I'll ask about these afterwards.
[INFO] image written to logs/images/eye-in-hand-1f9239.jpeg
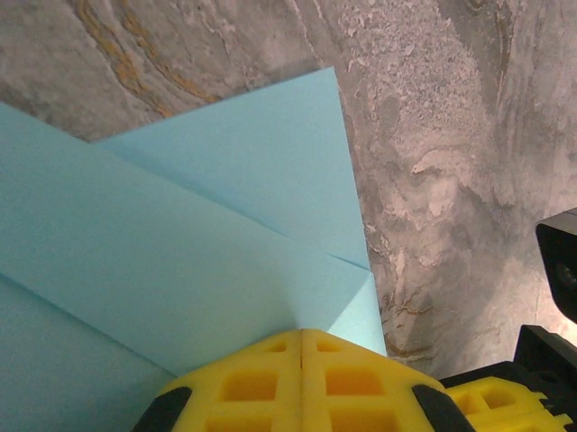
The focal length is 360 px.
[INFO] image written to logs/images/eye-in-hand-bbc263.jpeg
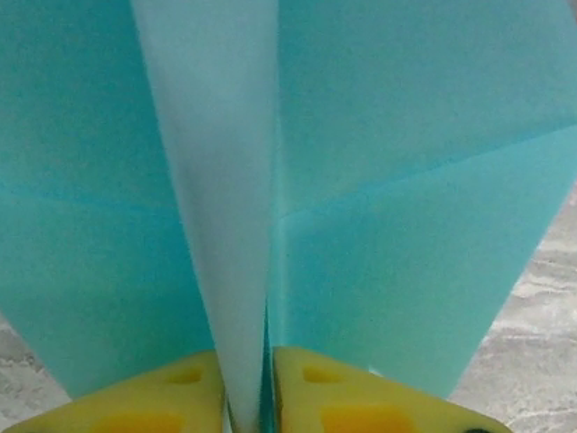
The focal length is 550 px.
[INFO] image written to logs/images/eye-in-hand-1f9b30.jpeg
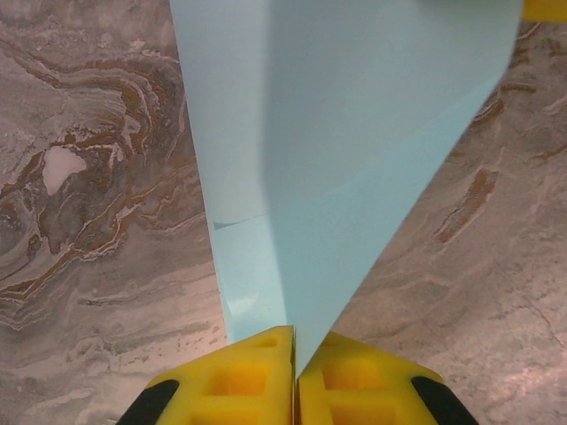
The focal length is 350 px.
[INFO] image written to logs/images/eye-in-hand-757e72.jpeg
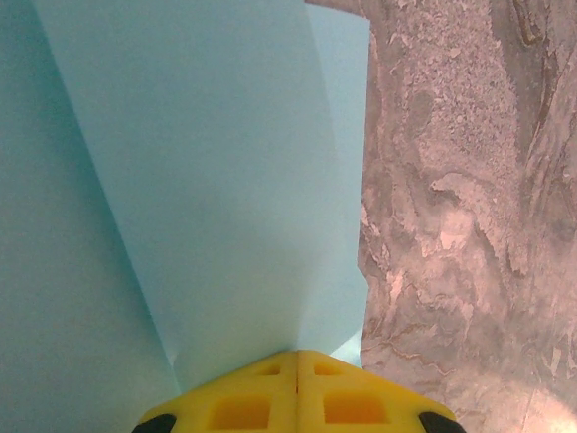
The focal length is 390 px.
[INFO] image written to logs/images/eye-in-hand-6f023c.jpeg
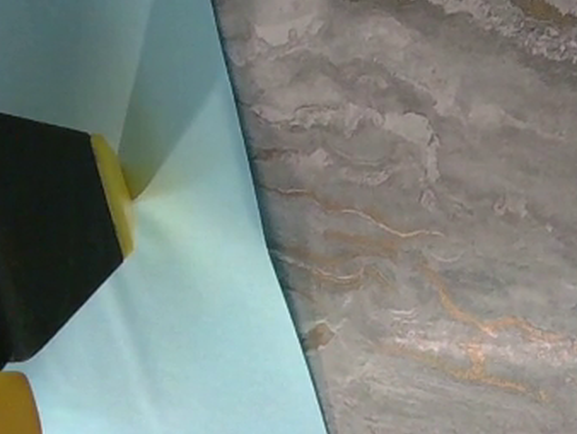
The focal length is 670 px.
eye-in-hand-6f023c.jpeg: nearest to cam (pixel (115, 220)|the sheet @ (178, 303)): pixel (115, 220)
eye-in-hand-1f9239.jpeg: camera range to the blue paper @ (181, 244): 2.7in
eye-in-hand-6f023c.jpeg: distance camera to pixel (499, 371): 6.3in
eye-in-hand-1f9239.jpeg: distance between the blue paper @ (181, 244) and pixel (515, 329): 10.3in
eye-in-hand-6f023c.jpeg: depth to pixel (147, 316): 9.3in
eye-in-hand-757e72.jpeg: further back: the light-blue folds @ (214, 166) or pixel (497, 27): pixel (497, 27)
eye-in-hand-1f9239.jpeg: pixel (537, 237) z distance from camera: 5.4in
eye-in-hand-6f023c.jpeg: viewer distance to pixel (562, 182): 5.4in
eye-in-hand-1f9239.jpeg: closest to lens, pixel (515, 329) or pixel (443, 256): pixel (443, 256)
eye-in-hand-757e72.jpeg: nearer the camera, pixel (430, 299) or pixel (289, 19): pixel (289, 19)
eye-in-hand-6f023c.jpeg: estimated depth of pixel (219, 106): 7.4in
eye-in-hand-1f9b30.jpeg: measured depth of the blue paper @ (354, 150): 4.1in
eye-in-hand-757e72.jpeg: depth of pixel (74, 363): 2.4in
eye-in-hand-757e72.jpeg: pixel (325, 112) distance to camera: 3.3in
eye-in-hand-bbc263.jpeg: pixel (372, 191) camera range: 4.0in
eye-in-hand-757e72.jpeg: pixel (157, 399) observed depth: 2.8in
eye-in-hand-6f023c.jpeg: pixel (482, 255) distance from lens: 6.0in
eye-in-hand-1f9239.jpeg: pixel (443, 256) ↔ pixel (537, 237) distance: 1.4in
